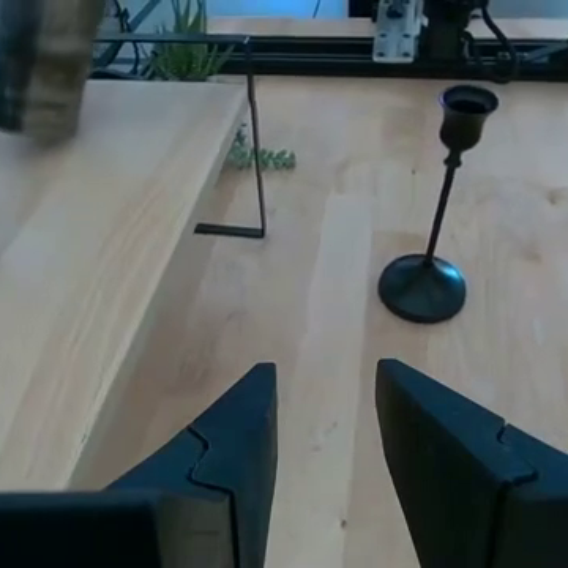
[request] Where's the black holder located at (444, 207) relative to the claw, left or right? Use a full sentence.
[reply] With respect to the fingers, the black holder located at (444, 207) is located on the right.
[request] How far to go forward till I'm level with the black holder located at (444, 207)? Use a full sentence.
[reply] The approach depth from the fingertips to the black holder located at (444, 207) is about 0.250 meters.
